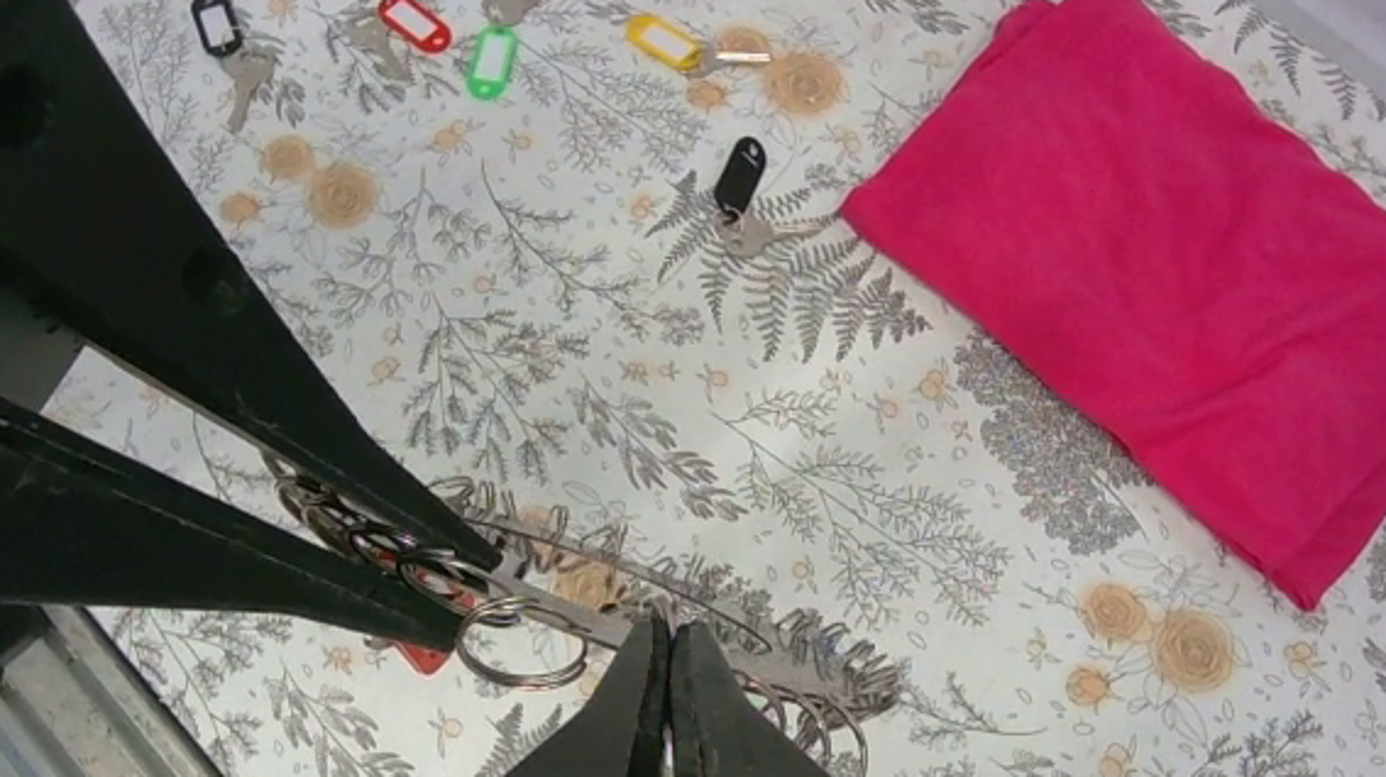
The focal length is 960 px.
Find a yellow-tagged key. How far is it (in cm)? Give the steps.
Pixel: (661, 40)
Endpoints: (628, 22), (697, 59)
Size in pixels = sqrt((697 - 628)**2 + (59 - 22)**2) = 78 px
Physical size ~ 4.7 cm
Distance from the camera = focal length * physical size / size in pixels = 960 * 4.7 / 78 = 57.8 cm
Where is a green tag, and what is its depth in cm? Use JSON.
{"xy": [492, 59], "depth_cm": 54.2}
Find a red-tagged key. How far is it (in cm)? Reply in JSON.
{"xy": [402, 10], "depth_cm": 55.0}
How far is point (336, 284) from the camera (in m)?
0.504
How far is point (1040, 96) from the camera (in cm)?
51.4
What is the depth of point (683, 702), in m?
0.107
